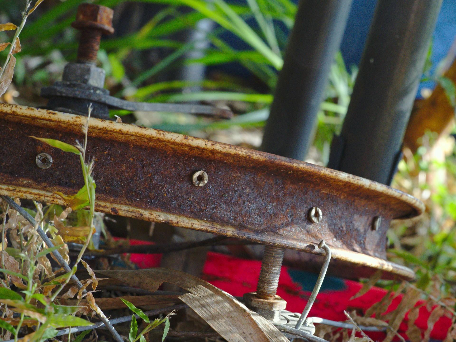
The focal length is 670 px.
Prompt: What is the longest measurement of the metal bracket? Measure in inches. No need to be exact. Answer in a sentence.
Response: It measures roughly 3in.

Prompt: What distance separates the metal wire at (316, 285) from the camera? Measure in inches. No need to be exact. Tell me briefly.
Response: Looks like 9in.

Prompt: Estimate the distance between the camera and the metal nut at (84, 74). Measure in inches. No need to be exact. Answer in a sentence.
Response: It's roughly 10in from the lens.

